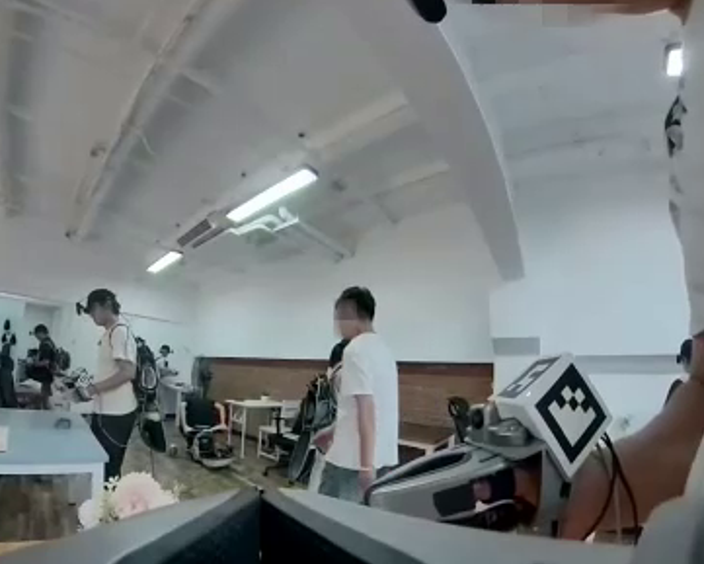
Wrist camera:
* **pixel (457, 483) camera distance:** 0.179 metres
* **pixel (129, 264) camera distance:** 4.654 metres
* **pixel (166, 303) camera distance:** 5.006 metres
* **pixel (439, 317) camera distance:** 3.256 metres
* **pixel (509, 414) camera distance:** 0.224 metres
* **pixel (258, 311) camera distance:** 4.619 metres
